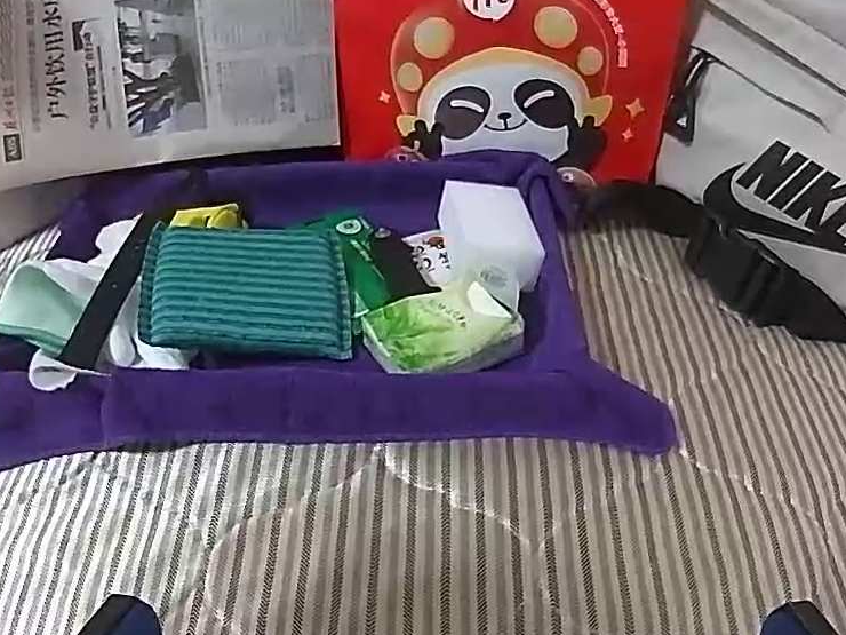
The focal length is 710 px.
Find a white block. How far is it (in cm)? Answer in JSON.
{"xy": [494, 230], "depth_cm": 40.7}
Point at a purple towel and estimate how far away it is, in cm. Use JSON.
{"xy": [322, 425], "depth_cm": 34.2}
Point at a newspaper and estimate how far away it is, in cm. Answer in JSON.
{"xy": [157, 24], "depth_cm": 39.5}
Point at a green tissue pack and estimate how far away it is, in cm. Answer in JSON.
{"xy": [443, 333], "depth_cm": 36.5}
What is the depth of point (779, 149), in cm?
39.0
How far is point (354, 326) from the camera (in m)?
0.392
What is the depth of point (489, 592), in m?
0.299
